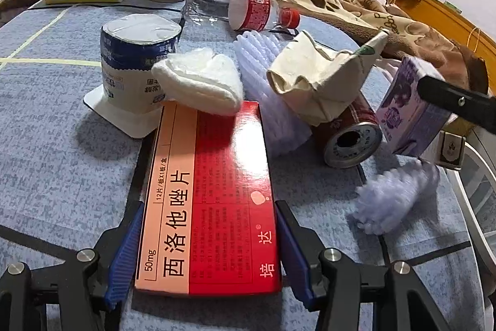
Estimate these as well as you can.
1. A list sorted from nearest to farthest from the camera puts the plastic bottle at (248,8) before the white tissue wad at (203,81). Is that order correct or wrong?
wrong
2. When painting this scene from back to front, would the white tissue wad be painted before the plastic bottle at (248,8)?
no
